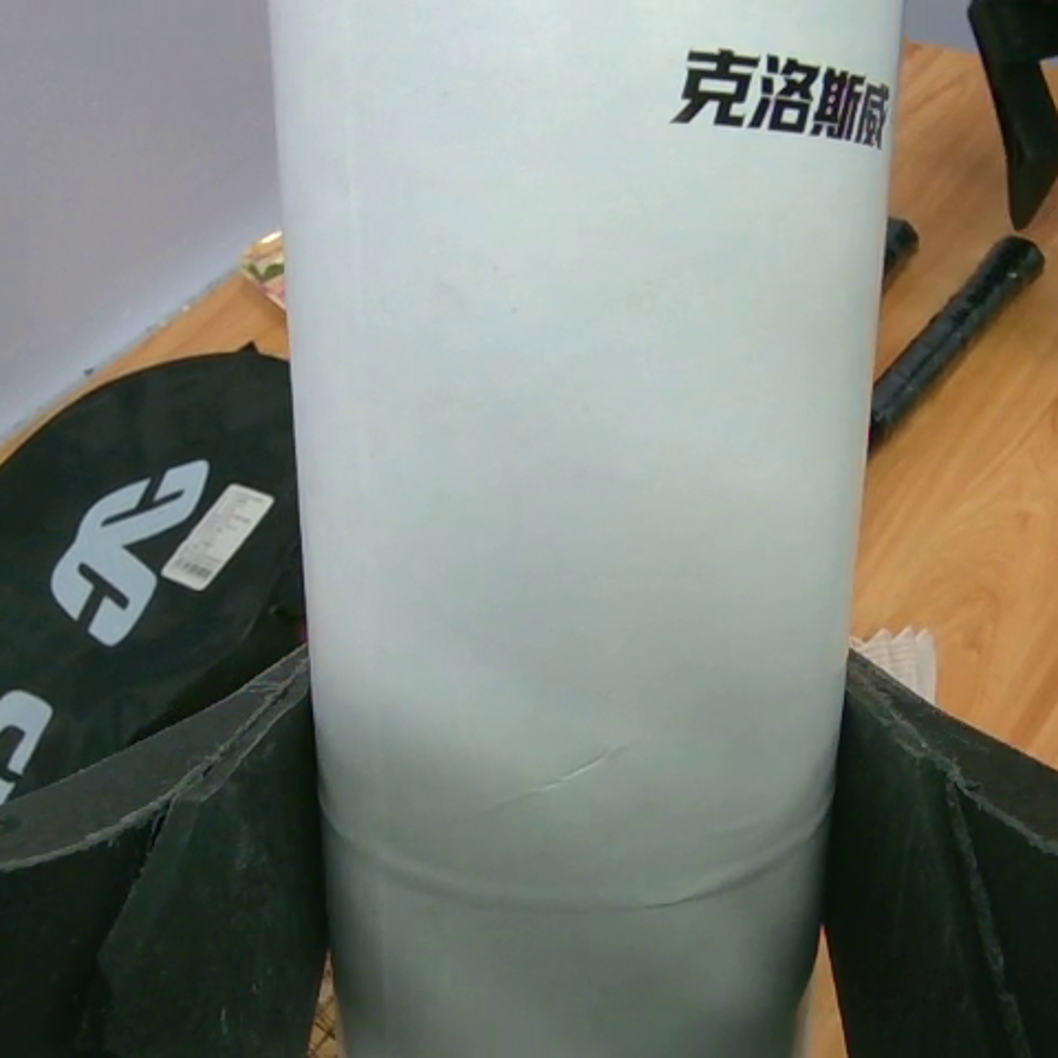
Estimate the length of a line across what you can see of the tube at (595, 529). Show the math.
True size: about 5.7 cm
Endpoints: (303, 529), (856, 529)
Size in the image = 856 - 303 = 553 px
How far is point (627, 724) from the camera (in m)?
0.09
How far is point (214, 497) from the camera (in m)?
0.51
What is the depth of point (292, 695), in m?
0.11
